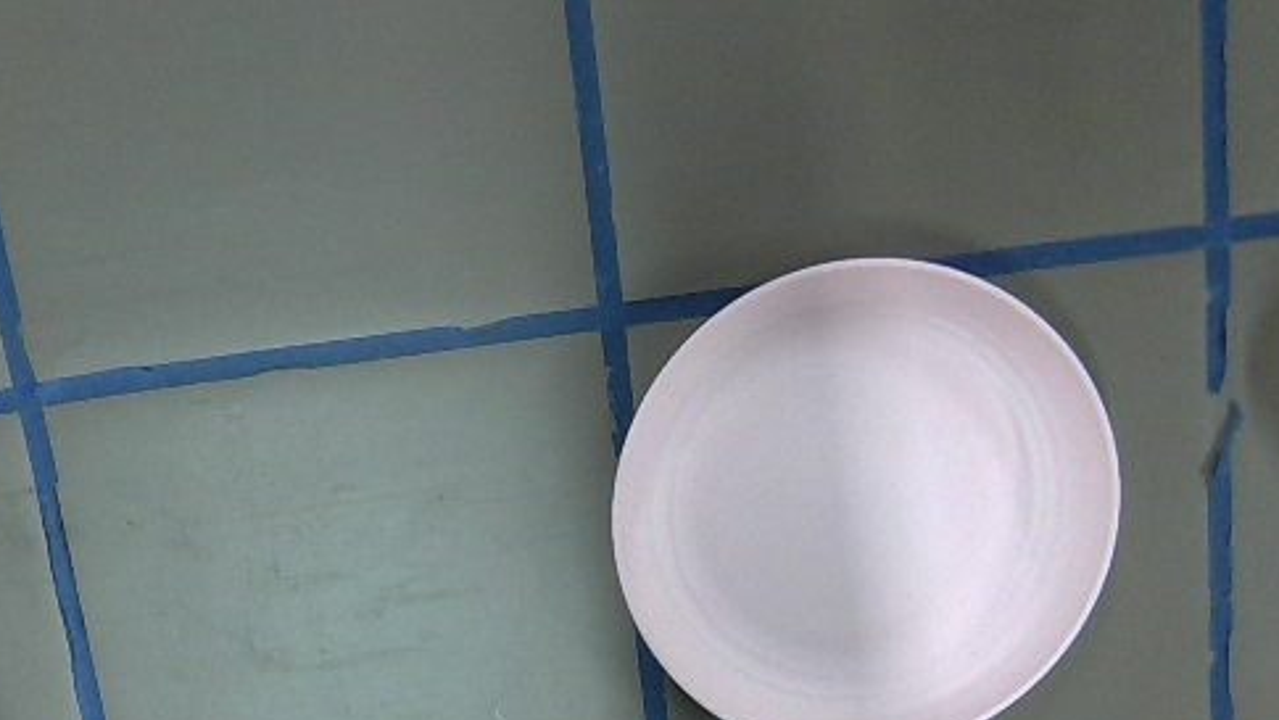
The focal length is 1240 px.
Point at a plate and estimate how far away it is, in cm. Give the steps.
Location: (866, 499)
Edge pixels: (636, 622), (1096, 392)
Span in the image = sqrt((1096 - 636)**2 + (622 - 392)**2) = 514 px
True span ~ 19.7 cm
Distance = focal length * true span / span in the image = 1240 * 19.7 / 514 = 47.5 cm
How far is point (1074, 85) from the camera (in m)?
0.474
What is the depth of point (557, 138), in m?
0.481
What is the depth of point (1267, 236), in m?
0.485
